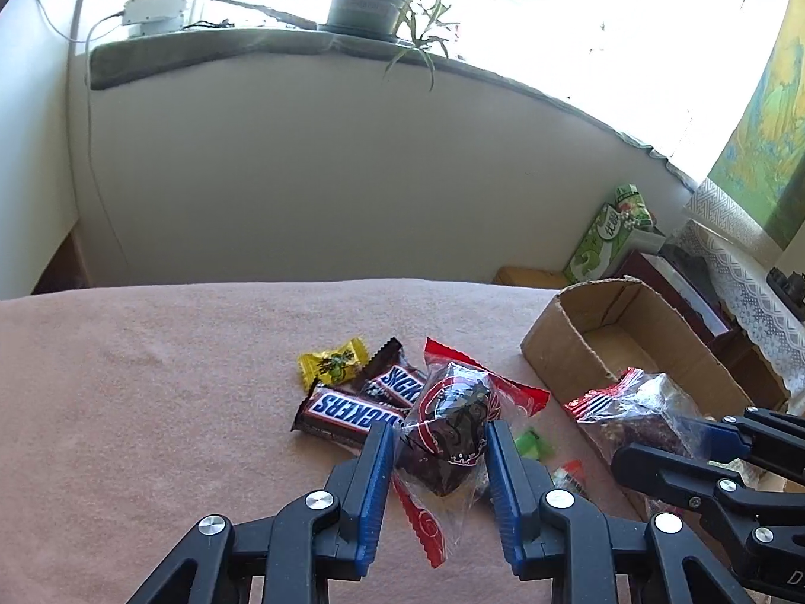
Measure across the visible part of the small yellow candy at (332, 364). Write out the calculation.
Actual size: about 4.6 cm
Edges: (302, 375), (368, 353)
Apparent size = sqrt((368 - 302)^2 + (375 - 353)^2) = 70 px
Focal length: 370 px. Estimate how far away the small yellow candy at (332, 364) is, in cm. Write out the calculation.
Distance = focal length * actual size / apparent size = 370 * 4.6 / 70 = 24.3 cm
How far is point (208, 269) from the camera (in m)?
0.603
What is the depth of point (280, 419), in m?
0.197
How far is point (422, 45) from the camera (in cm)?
35.3
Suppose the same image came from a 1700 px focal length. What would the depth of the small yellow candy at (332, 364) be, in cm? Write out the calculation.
Distance = focal length * actual size / apparent size = 1700 * 4.6 / 70 = 111.7 cm
